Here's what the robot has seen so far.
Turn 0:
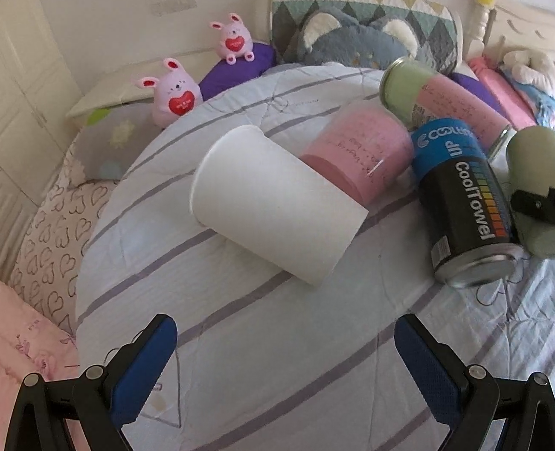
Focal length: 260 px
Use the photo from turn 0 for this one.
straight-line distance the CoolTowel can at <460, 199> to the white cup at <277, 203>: 10.7 cm.
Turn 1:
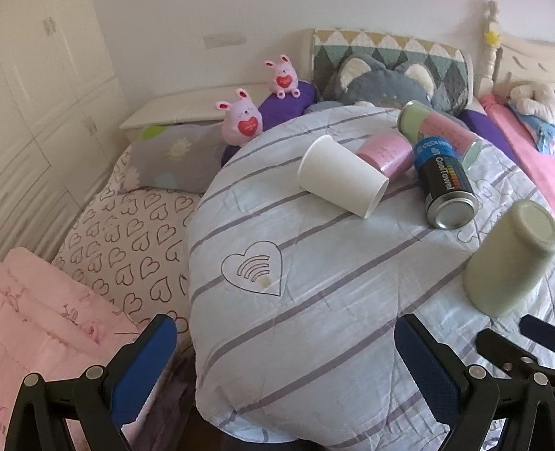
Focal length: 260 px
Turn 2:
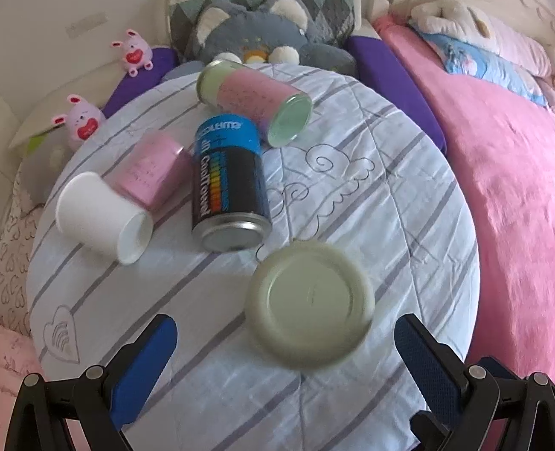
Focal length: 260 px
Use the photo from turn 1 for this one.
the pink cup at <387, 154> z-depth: 28.4 cm.
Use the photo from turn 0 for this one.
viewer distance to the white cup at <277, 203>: 13.0 cm.
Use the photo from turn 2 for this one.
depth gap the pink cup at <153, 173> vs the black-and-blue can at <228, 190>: 3.1 cm.
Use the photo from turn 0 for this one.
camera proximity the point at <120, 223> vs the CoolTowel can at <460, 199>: The CoolTowel can at <460, 199>.
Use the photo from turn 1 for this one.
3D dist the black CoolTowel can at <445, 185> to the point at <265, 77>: 131.0 cm.
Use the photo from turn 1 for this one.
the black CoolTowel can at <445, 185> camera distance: 23.4 cm.
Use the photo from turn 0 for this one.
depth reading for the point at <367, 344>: 13.7 cm.
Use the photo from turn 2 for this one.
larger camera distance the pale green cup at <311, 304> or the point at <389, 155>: The point at <389, 155>.
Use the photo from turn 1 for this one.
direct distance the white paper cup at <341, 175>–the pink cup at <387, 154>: 7.4 cm.
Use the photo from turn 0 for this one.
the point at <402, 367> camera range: 12.6 cm.
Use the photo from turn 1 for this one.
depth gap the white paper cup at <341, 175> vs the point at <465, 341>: 8.7 cm.
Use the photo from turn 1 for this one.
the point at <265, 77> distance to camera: 127.2 cm.
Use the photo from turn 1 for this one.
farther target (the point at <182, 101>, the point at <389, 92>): The point at <182, 101>.
